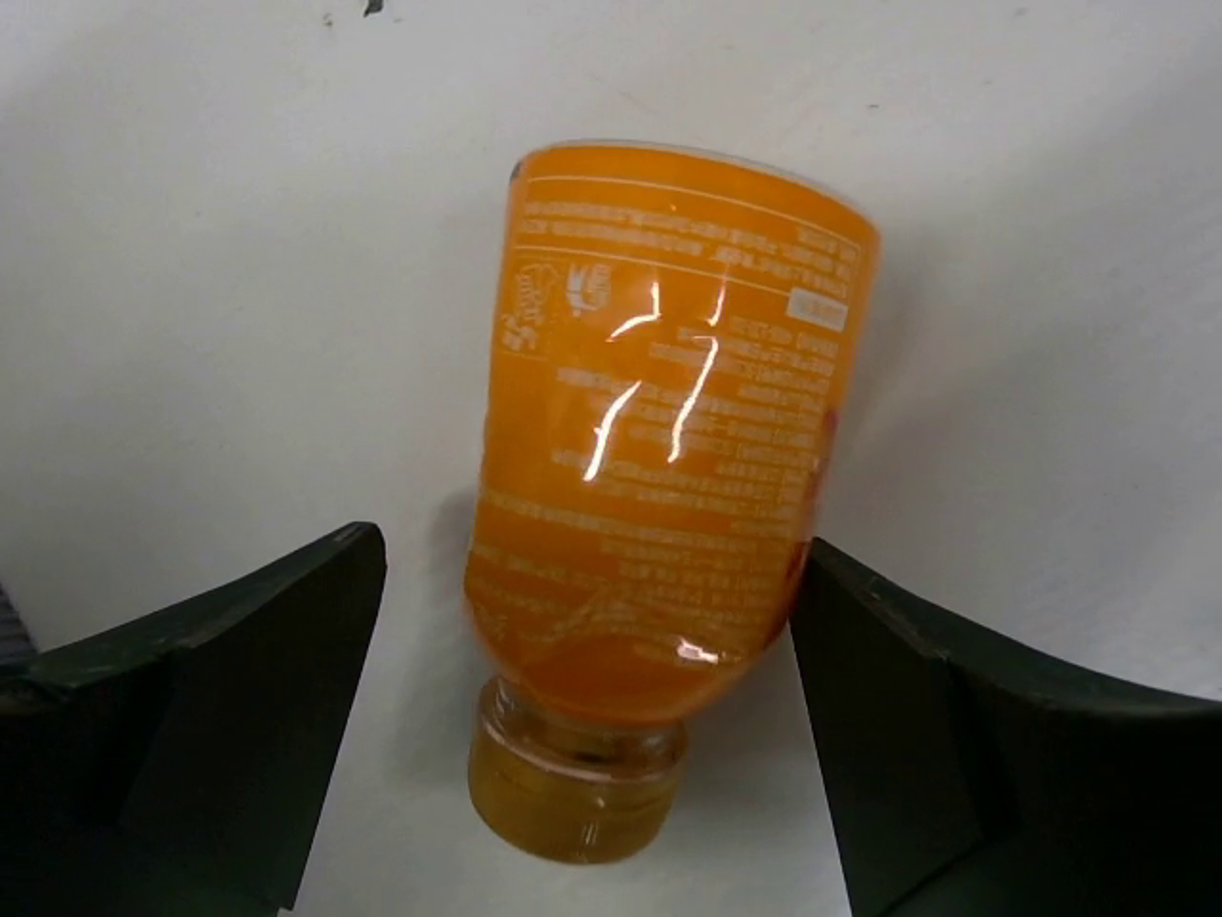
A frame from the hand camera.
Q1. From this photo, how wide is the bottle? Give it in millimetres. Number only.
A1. 53

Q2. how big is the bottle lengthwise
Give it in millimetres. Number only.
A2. 114

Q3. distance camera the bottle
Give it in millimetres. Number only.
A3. 104

